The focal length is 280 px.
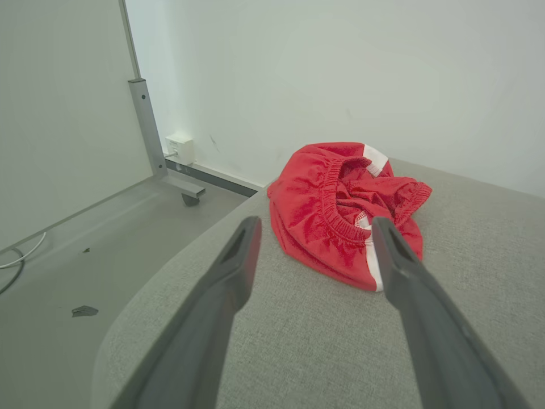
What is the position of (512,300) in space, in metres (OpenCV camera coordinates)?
(0.212, 0.085, 0.208)

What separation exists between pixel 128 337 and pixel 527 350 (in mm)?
324

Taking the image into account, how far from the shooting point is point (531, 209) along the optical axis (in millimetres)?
322

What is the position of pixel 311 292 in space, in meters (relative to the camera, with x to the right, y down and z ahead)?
(0.036, 0.079, 0.239)

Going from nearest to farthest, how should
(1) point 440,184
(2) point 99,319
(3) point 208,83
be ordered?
(1) point 440,184
(2) point 99,319
(3) point 208,83

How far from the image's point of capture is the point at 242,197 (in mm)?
986

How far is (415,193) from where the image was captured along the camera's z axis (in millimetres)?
290

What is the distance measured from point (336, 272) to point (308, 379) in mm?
89

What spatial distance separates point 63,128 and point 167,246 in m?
0.373

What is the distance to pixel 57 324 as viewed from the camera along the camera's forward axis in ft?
1.928

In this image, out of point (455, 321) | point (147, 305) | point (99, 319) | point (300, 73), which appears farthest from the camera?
point (300, 73)

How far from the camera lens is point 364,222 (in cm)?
27.1

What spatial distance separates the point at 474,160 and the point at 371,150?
36.7 centimetres

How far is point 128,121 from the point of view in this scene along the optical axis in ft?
2.718

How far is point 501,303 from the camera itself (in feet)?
0.679

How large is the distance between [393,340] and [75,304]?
68.4cm

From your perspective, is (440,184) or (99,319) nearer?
(440,184)

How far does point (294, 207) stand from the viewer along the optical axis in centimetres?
29.0

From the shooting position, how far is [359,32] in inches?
23.05

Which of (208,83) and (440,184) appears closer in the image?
(440,184)

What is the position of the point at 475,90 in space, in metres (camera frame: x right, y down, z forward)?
(0.411, -0.234, 0.508)

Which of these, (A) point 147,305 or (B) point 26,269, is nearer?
(A) point 147,305

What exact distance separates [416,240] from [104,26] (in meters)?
0.868
